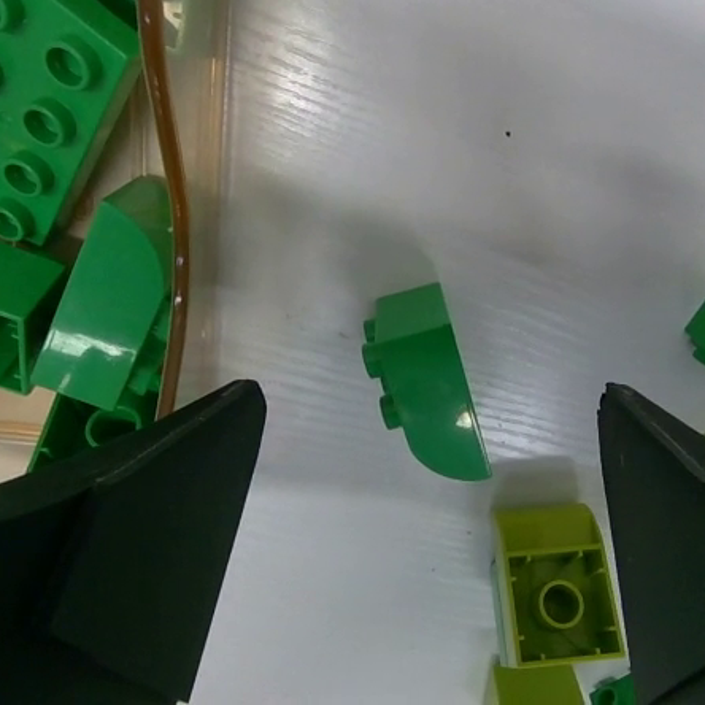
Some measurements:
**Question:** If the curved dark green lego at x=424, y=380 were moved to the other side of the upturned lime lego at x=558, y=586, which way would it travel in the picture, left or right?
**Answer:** right

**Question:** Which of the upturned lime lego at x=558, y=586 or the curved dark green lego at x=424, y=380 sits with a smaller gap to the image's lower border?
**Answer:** the upturned lime lego

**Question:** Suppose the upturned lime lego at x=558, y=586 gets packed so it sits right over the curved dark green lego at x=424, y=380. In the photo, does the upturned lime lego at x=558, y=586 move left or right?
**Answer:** left

